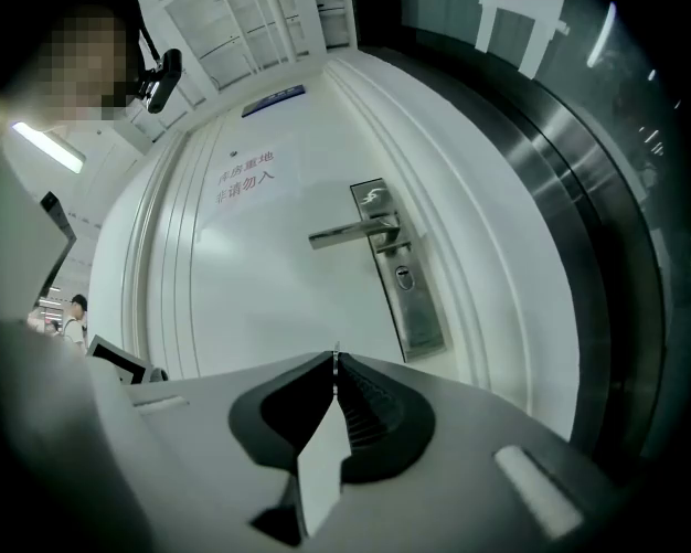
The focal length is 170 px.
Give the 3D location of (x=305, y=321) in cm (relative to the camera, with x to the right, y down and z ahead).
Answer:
(-6.8, 7.6, 27.0)

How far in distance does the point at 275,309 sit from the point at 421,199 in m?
0.318

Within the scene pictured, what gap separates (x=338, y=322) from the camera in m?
0.264

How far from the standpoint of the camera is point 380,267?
0.869 ft

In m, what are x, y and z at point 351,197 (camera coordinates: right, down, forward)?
(0.012, -0.155, 0.303)

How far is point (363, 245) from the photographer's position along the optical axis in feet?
0.929

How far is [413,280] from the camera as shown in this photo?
249 millimetres

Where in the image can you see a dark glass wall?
(617,148)

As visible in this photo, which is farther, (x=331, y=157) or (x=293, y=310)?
(x=331, y=157)

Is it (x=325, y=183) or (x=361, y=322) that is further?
(x=325, y=183)

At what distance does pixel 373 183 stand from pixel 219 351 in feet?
1.509

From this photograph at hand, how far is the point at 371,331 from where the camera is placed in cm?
25.4

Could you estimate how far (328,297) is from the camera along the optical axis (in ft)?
0.899

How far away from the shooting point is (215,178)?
0.377 metres

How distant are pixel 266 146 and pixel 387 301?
51.7cm

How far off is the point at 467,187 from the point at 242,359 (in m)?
0.507

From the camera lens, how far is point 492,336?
193 millimetres

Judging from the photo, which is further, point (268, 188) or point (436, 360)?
point (268, 188)
